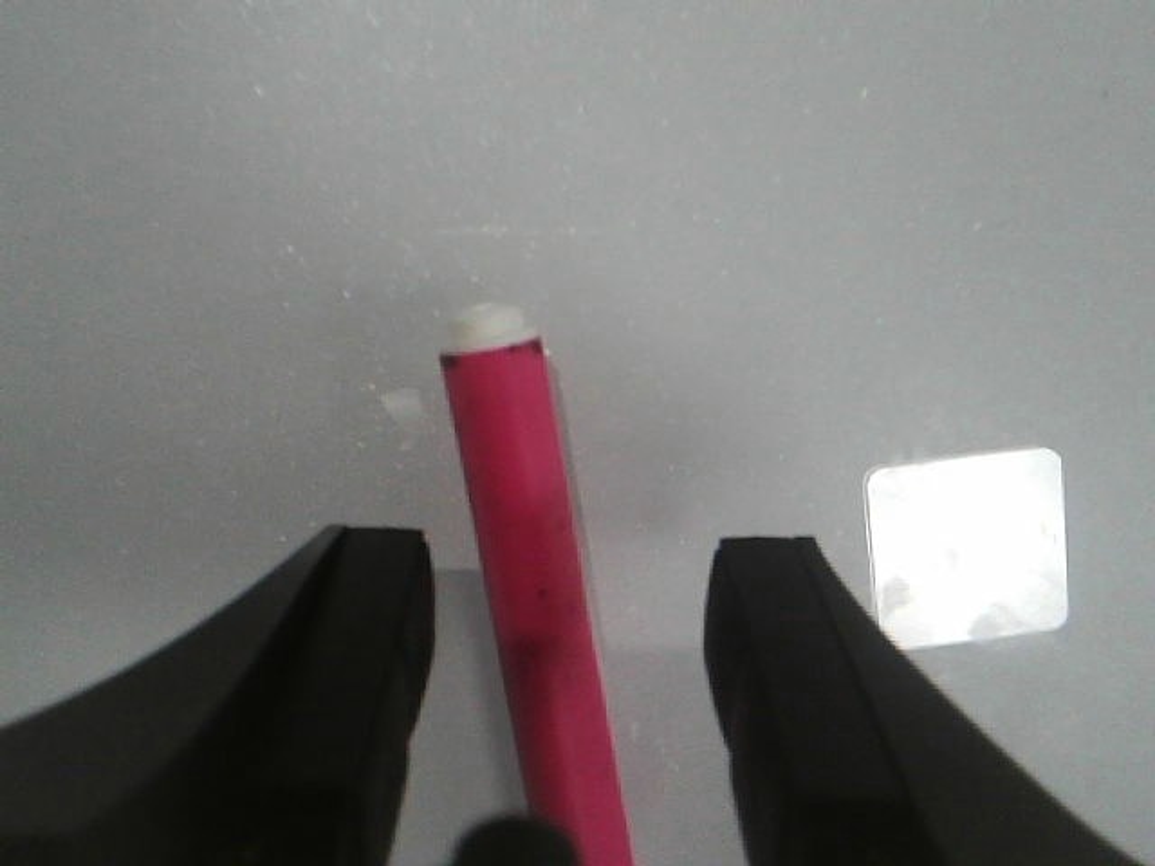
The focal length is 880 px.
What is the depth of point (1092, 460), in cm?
14.8
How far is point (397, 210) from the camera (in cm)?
14.2
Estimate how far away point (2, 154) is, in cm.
14.0
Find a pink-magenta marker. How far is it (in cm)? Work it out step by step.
Location: (495, 365)
Endpoints: (489, 598), (581, 580)
Size in the image = sqrt((581 - 489)^2 + (598 - 580)^2) = 94 px
Actual size: about 1.4 cm
Distance from the camera = focal length * actual size / size in the image = 880 * 1.4 / 94 = 13.1 cm
